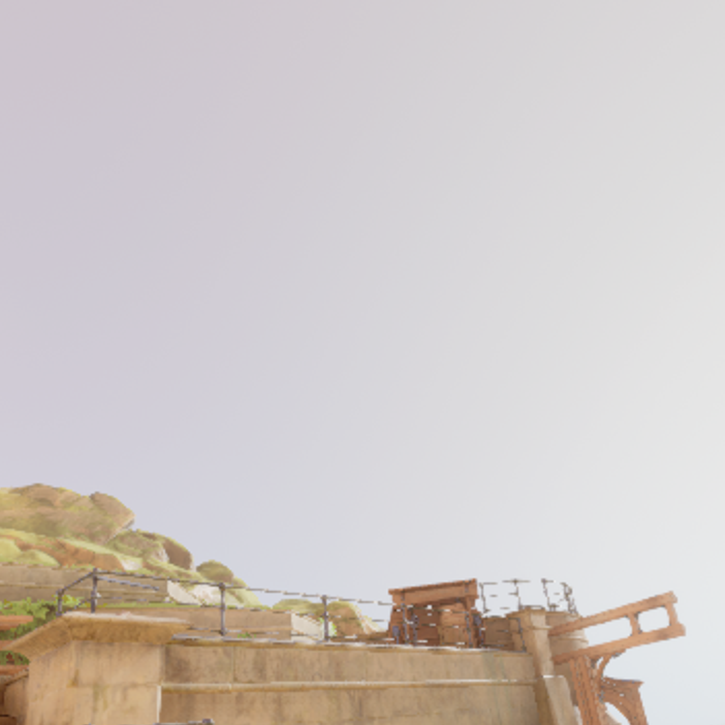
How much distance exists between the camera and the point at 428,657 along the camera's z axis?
42.0 feet

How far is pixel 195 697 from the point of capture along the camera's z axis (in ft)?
30.4

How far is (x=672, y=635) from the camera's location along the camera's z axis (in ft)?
46.0

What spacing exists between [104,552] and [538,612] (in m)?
18.3

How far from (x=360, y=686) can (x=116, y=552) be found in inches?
828

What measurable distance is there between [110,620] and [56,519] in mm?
23912

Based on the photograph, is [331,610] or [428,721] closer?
[428,721]

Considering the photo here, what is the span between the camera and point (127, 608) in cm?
1673

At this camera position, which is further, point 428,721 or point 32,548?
point 32,548

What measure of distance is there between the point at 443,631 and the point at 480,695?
2.17 metres

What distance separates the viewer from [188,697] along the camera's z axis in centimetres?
920

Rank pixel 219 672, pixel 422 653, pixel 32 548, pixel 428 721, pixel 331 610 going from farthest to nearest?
pixel 32 548 → pixel 331 610 → pixel 422 653 → pixel 428 721 → pixel 219 672

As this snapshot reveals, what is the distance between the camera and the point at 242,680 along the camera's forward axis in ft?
32.4

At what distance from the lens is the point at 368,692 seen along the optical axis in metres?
11.3

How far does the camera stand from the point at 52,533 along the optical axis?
1133 inches

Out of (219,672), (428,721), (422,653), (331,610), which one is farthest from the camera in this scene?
(331,610)

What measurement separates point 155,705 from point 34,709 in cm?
139

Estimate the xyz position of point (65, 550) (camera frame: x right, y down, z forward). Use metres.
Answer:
(-11.16, 7.65, 26.34)

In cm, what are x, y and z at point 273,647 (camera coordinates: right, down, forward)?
(-140, 479, 1050)

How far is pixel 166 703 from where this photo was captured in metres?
8.95

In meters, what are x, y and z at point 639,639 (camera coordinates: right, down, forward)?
(6.77, 6.89, 14.49)

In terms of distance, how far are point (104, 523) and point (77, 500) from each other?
1.64 m
